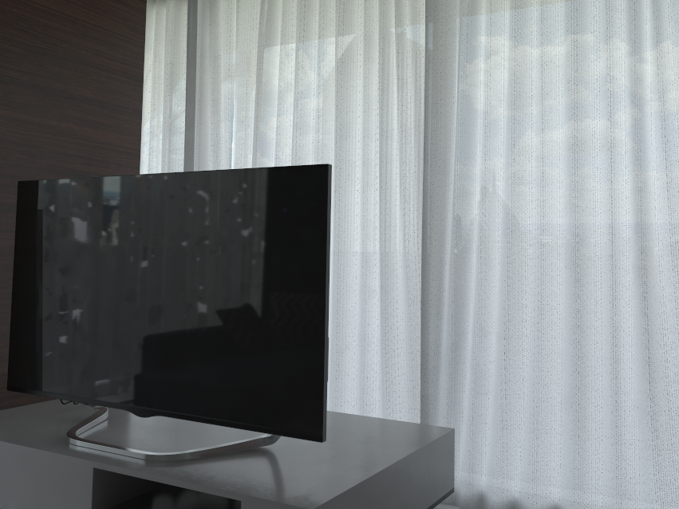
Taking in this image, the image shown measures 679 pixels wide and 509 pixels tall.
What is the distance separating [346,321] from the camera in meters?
3.32

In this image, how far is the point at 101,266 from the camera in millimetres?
2202

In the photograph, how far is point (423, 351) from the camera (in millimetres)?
3095

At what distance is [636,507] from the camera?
2683 millimetres

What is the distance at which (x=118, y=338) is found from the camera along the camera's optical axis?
2.16 meters

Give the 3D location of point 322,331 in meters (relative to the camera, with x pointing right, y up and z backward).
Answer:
(-0.04, -0.19, -1.80)

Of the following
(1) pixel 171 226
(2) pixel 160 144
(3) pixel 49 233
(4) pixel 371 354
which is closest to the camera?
(1) pixel 171 226

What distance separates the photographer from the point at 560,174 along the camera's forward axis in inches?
112

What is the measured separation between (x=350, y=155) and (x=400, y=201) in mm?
343

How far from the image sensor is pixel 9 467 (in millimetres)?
2074

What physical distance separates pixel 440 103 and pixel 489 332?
1.01 metres

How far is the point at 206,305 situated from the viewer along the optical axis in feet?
6.54

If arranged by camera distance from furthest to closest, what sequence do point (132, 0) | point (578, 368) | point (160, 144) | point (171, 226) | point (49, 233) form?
point (160, 144), point (132, 0), point (578, 368), point (49, 233), point (171, 226)

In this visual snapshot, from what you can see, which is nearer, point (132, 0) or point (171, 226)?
point (171, 226)

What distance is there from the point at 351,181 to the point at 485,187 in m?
0.68

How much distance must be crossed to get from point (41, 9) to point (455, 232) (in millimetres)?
1828

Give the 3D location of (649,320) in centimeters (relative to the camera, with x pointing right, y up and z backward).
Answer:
(115, -24, -261)

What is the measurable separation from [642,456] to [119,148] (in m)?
2.38

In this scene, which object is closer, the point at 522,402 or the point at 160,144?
the point at 522,402

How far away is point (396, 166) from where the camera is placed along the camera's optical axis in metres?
3.23

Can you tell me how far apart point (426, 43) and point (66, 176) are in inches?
64.0

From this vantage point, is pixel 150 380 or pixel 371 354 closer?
pixel 150 380

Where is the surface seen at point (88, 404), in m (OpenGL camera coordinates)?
(-0.83, -0.49, -2.40)
